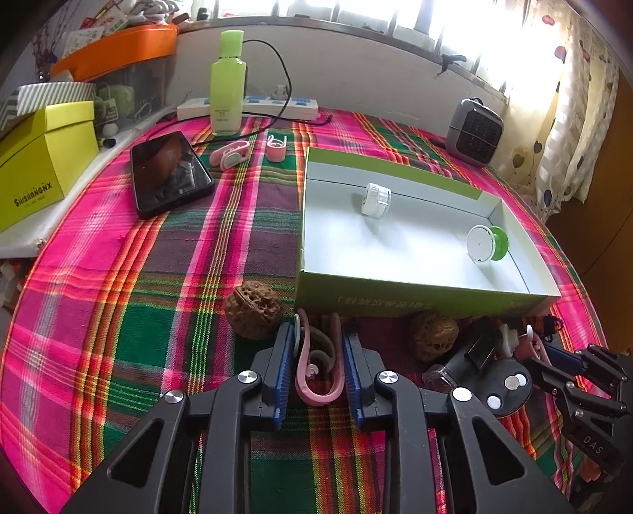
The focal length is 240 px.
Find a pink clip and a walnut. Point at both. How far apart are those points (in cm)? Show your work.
Pink clip: at (318, 365), depth ≈ 12.0 cm
Walnut: at (253, 314), depth ≈ 11.0 cm
Offset in the image plane ≈ 4.2 cm
Depth offset = 12.0 - 11.0 = 1.0 cm
Total distance = sqrt(offset in the image plane^2 + depth offset^2) = sqrt(4.2^2 + 1.0^2) = 4.3 cm
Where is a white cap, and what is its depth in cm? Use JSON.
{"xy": [376, 199], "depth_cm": 18.5}
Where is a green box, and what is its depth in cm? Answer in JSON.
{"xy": [415, 297], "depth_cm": 12.2}
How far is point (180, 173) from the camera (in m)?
0.194
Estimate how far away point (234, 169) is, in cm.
22.5
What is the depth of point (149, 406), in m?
0.087
